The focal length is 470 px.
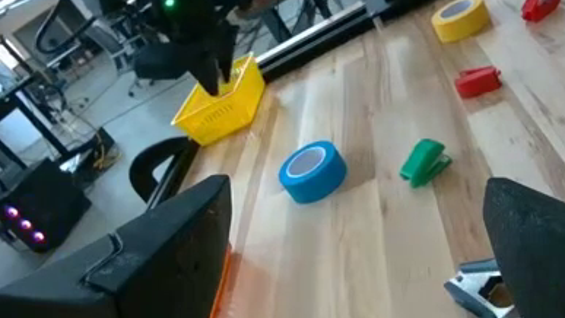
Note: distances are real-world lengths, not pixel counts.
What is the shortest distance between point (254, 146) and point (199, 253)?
468 millimetres

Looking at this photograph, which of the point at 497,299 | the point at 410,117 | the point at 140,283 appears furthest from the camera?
the point at 410,117

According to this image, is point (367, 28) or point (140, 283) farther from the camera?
point (367, 28)

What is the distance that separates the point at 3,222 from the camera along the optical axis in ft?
10.155

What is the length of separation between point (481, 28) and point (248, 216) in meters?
0.306

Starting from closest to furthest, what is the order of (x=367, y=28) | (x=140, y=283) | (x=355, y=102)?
(x=140, y=283), (x=355, y=102), (x=367, y=28)

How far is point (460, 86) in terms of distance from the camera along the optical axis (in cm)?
38.5

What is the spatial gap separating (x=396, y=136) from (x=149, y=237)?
0.343m

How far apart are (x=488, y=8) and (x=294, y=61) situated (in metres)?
0.300

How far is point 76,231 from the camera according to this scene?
3117 millimetres

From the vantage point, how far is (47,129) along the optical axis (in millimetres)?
3663

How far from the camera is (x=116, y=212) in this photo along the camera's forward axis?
2.945m

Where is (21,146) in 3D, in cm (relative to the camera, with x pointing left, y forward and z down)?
(188.6, 356.3, -9.7)

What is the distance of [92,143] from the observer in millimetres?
3672

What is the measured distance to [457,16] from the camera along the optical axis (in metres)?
0.479

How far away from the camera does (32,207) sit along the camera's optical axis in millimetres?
3117

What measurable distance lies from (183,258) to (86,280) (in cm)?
1.8

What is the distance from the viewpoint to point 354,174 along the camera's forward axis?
394mm

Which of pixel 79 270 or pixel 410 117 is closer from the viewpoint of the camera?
pixel 79 270

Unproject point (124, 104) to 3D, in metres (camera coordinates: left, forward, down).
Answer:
(1.397, 4.308, -0.496)

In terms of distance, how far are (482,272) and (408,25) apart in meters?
0.414

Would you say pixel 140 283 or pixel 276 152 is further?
pixel 276 152

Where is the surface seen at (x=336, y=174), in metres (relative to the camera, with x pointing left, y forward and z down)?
(-0.046, 0.394, 0.012)
